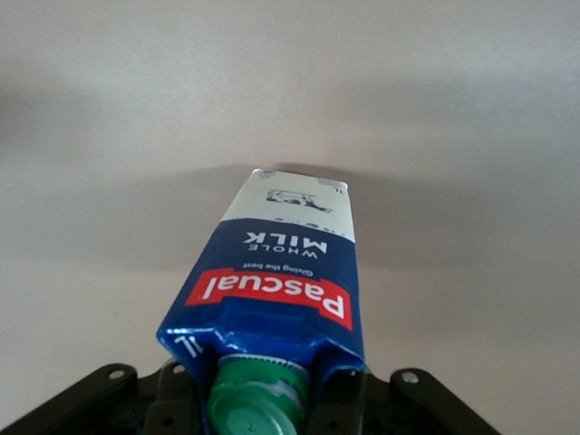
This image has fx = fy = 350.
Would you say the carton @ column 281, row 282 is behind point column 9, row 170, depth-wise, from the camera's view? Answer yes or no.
no
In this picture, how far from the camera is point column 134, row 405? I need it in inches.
4.2 in
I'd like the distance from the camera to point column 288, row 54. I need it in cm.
27.7 cm
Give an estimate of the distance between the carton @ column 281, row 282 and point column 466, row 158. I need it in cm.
24.4 cm
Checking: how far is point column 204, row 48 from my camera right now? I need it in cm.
27.7 cm
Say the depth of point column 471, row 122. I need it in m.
0.289 m
